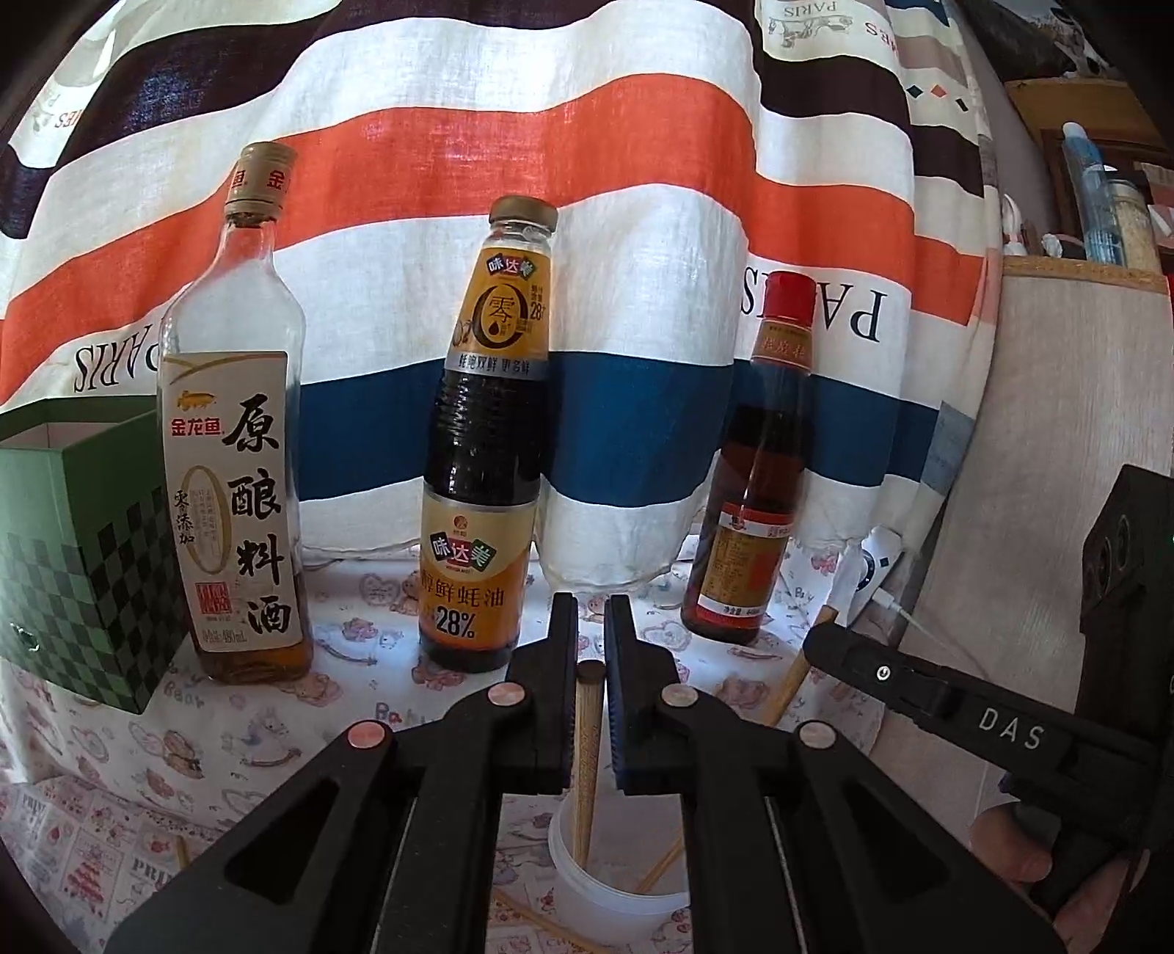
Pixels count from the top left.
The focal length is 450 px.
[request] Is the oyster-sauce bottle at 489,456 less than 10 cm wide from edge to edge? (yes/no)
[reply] yes
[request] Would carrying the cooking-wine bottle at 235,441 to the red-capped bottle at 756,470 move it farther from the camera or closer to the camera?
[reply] farther
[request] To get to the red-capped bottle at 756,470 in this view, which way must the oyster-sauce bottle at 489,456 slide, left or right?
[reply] right
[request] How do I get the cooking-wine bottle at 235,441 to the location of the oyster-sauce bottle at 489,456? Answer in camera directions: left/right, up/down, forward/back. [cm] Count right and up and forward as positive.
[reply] +9.8, -0.4, +6.1
